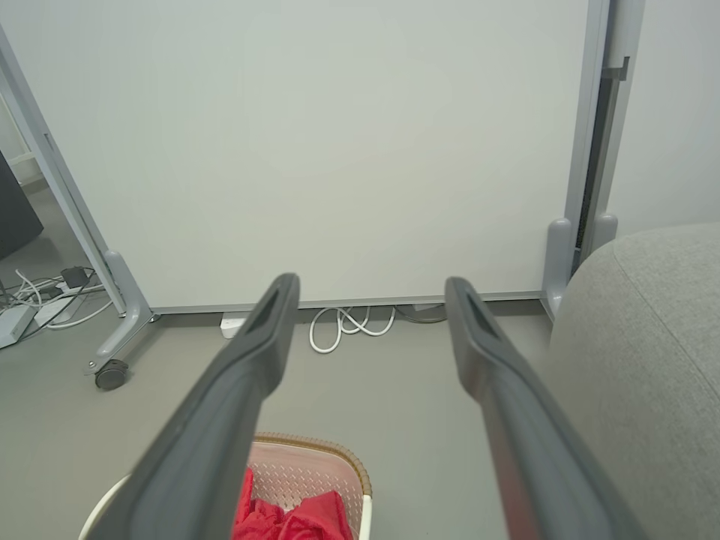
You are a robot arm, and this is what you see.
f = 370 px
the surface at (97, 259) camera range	0.976 m.
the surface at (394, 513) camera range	0.500 m.
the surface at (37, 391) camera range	0.824 m.
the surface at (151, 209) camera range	0.757 m.
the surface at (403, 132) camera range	0.609 m.
